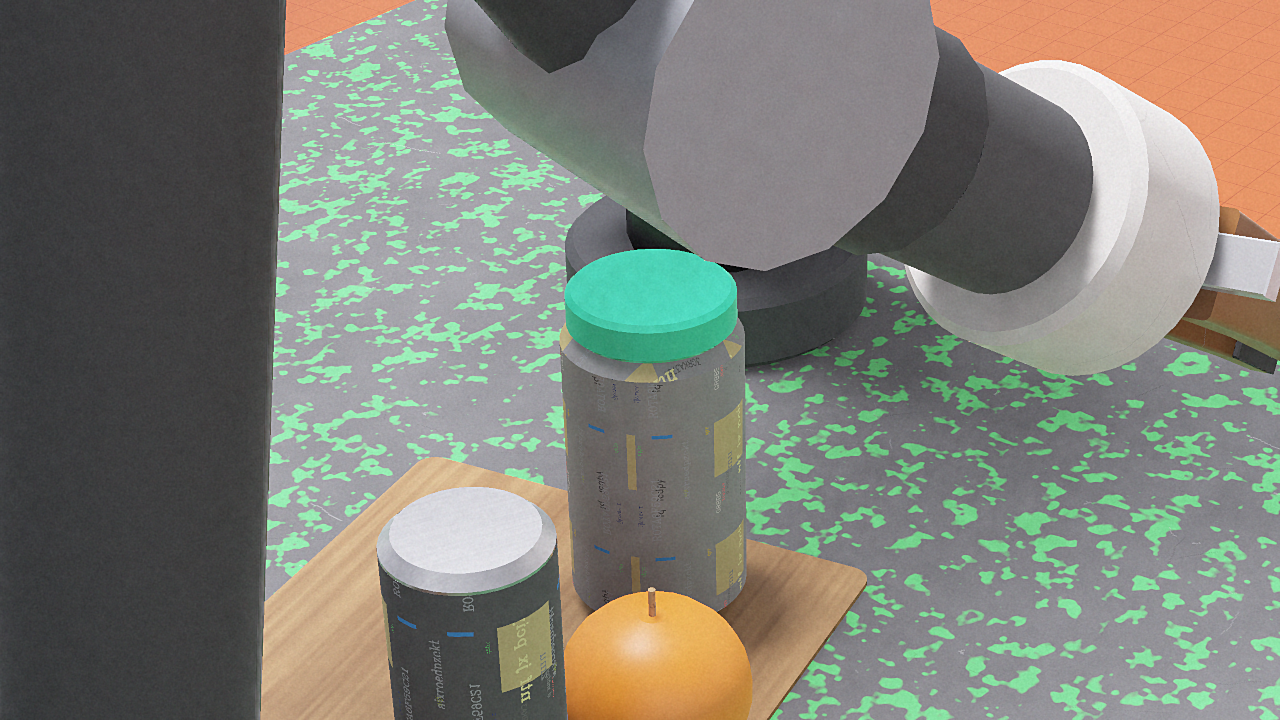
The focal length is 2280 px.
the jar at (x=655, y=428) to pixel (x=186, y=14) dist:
420 mm
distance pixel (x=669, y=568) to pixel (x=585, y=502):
39 mm
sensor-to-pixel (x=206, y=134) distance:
405 mm
